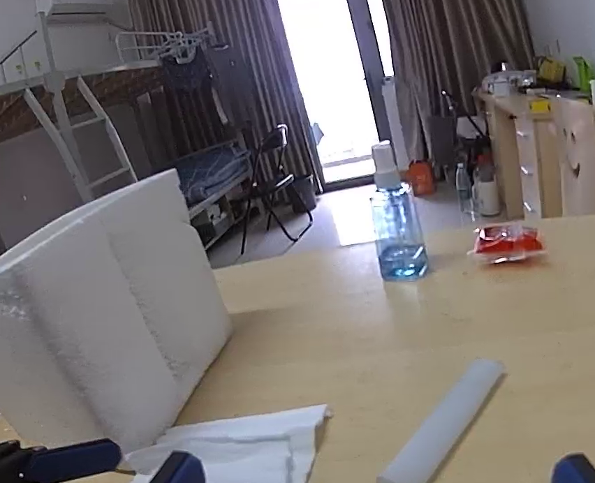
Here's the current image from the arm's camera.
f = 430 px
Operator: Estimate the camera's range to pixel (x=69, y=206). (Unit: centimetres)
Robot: 294.1
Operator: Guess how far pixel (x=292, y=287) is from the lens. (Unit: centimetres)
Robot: 44.5
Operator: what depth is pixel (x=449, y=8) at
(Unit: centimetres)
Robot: 293.8
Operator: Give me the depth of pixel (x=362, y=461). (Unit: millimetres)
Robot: 207
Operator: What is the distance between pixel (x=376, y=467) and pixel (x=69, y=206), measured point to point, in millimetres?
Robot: 3302
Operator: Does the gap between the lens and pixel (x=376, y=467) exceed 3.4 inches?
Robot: Yes
